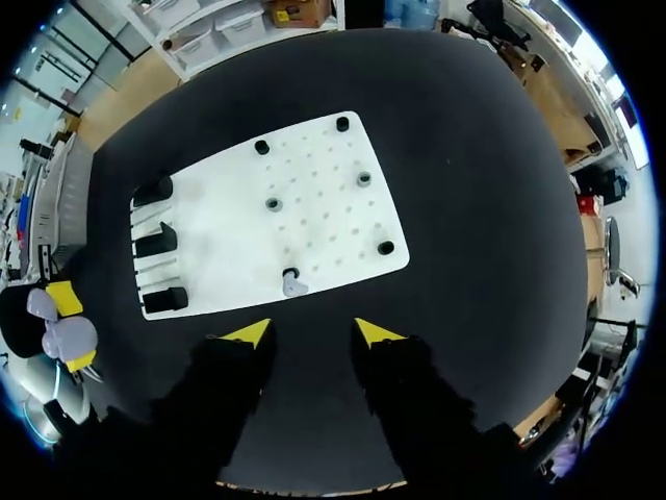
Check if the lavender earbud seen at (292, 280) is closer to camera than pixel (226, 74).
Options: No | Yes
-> Yes
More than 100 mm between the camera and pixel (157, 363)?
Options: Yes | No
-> Yes
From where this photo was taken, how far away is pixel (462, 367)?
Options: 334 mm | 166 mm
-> 166 mm
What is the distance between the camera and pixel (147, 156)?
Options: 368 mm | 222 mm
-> 222 mm
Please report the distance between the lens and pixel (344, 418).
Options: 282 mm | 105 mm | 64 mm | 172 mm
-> 172 mm
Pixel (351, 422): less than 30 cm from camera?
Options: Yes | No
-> Yes
